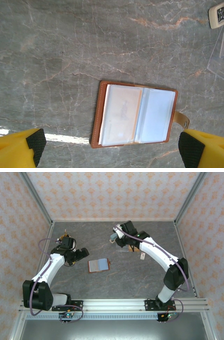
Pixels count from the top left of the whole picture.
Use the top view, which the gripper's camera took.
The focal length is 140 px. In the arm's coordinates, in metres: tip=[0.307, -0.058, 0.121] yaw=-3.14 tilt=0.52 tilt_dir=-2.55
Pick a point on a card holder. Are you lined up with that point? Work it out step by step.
Card holder: pixel (134, 115)
Where the gripper would land: (78, 97)
Gap right in the image ~ 0.087 m
Gap up in the image ~ -0.040 m
Image right, in the arm's axes = (cos(yaw), sin(yaw)) = (cos(-3.14), sin(-3.14)) = (-1.000, -0.002)
Image up, in the arm's axes = (-sin(yaw), cos(yaw)) = (0.002, -1.000)
Move = gap right * image right + gap up * image up = 0.087 * (-1.000, -0.002) + (-0.040) * (0.002, -1.000) = (-0.087, 0.040) m
Target = tip + move = (0.307, -0.058) + (-0.087, 0.040) = (0.220, -0.018) m
Distance to move = sqrt((-0.087)**2 + 0.040**2) = 0.096 m
Lined up (within 0.02 m)? 0.096 >= 0.02, so no
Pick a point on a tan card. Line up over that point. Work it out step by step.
Tan card: pixel (120, 115)
Where the gripper would land: (78, 97)
Gap right in the image ~ 0.061 m
Gap up in the image ~ -0.035 m
Image right, in the arm's axes = (cos(yaw), sin(yaw)) = (cos(-3.14), sin(-3.14)) = (-1.000, -0.002)
Image up, in the arm's axes = (-sin(yaw), cos(yaw)) = (0.002, -1.000)
Move = gap right * image right + gap up * image up = 0.061 * (-1.000, -0.002) + (-0.035) * (0.002, -1.000) = (-0.061, 0.035) m
Target = tip + move = (0.307, -0.058) + (-0.061, 0.035) = (0.246, -0.023) m
Distance to move = sqrt((-0.061)**2 + 0.035**2) = 0.070 m
Lined up already (within 0.02 m)? 0.070 >= 0.02, so no
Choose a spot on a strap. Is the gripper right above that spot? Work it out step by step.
Strap: pixel (182, 119)
Where the gripper would land: (78, 97)
Gap right in the image ~ 0.186 m
Gap up in the image ~ -0.062 m
Image right, in the arm's axes = (cos(yaw), sin(yaw)) = (cos(-3.14), sin(-3.14)) = (-1.000, -0.002)
Image up, in the arm's axes = (-sin(yaw), cos(yaw)) = (0.002, -1.000)
Move = gap right * image right + gap up * image up = 0.186 * (-1.000, -0.002) + (-0.062) * (0.002, -1.000) = (-0.186, 0.062) m
Target = tip + move = (0.307, -0.058) + (-0.186, 0.062) = (0.121, 0.004) m
Distance to move = sqrt((-0.186)**2 + 0.062**2) = 0.196 m
Lined up (within 0.02 m)? 0.196 >= 0.02, so no
